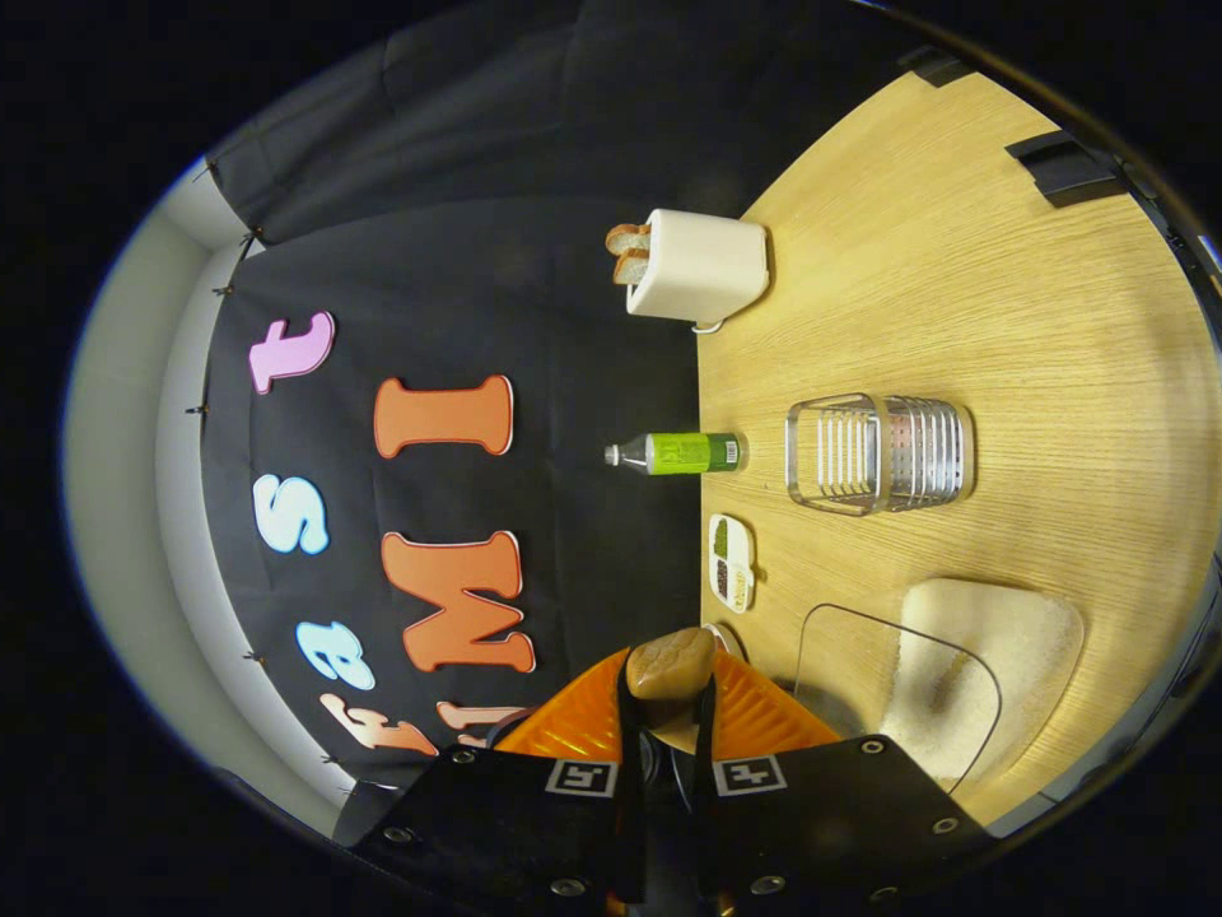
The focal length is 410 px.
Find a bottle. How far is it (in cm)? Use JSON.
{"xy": [660, 454], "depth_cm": 55.2}
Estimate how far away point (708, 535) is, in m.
0.795
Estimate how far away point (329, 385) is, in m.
0.642
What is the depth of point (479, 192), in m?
0.629
